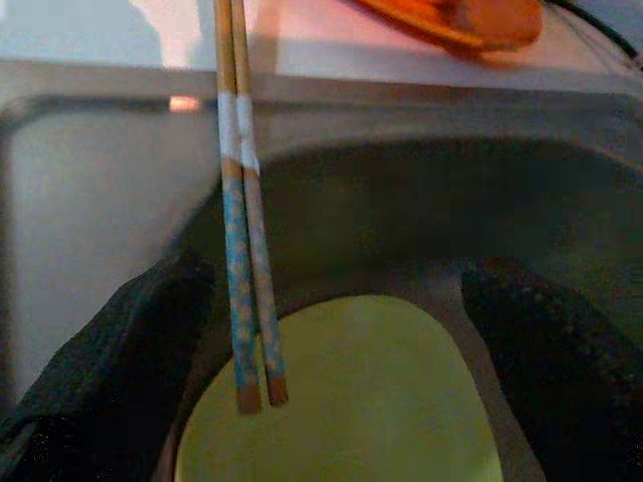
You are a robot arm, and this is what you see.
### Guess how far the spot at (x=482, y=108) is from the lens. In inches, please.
around 9.4 in

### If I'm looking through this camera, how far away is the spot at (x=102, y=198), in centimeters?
around 12.8 cm

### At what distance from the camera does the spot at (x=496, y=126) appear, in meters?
around 0.235 m

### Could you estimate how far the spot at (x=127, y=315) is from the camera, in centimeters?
around 6.9 cm

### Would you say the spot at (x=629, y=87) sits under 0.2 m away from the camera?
no

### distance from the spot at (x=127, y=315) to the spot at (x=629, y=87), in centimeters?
around 40.7 cm

